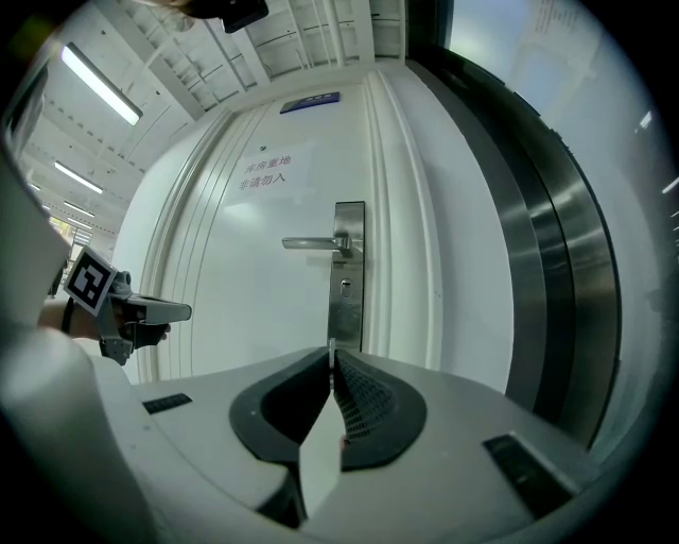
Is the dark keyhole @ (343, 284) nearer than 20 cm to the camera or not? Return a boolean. false
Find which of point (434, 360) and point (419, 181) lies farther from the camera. point (419, 181)
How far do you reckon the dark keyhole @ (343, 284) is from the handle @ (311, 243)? 10.3 cm
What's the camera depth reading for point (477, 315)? 23.9 cm
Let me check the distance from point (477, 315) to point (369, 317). 21.1 cm
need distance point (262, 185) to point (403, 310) 52.8 cm
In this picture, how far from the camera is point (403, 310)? 25.9 cm
